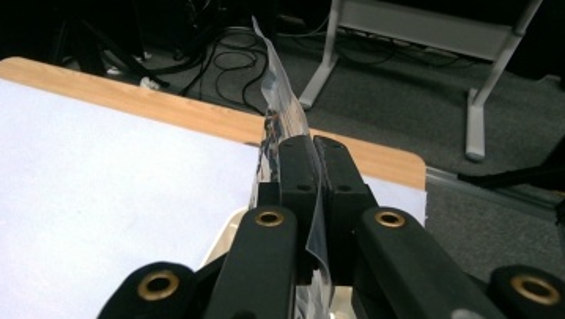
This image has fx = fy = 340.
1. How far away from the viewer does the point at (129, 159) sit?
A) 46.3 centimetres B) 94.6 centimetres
A) 46.3 centimetres
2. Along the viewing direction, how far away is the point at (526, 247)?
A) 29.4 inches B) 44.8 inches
B) 44.8 inches
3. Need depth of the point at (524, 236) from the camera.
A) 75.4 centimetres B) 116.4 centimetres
B) 116.4 centimetres
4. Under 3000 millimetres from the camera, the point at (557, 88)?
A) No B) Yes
B) Yes
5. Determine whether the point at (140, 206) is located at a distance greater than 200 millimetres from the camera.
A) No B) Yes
B) Yes
